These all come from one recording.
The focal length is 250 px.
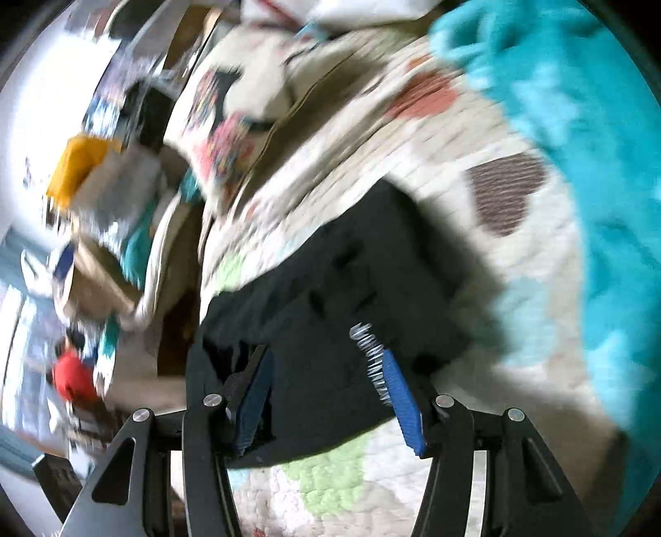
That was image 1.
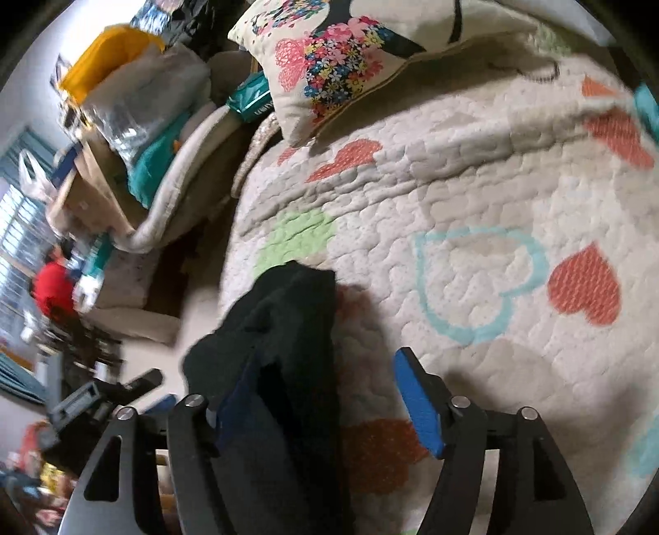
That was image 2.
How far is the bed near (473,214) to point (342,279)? 11.8 cm
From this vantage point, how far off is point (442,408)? 7.2 cm
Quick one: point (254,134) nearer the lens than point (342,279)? No
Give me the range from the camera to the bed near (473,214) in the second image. 16.4 cm
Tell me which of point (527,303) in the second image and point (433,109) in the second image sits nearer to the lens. Point (527,303) in the second image
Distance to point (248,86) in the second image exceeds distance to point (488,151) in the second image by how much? 22.7 cm
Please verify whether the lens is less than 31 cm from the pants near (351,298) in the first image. Yes
